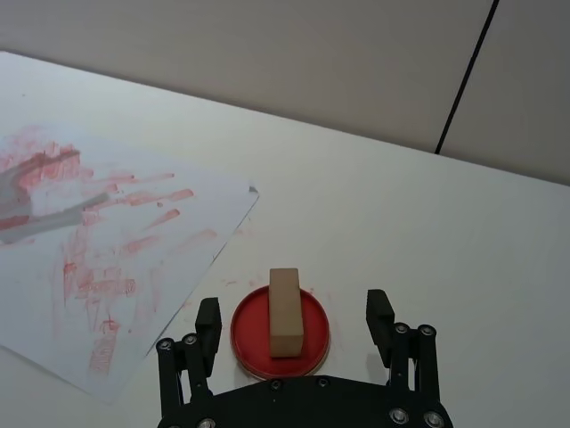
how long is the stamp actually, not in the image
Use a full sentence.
The actual length of the stamp is close to 5.6 cm.
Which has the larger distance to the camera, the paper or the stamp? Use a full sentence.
Between the paper and the stamp, the greater distance from the camera belongs to the paper.
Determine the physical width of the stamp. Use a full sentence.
To fit around the stamp, the fingers should spread 2.0 cm.
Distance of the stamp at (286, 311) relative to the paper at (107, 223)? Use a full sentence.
In the real scene, the paper and the stamp are separated by 18.9 cm, point to point.
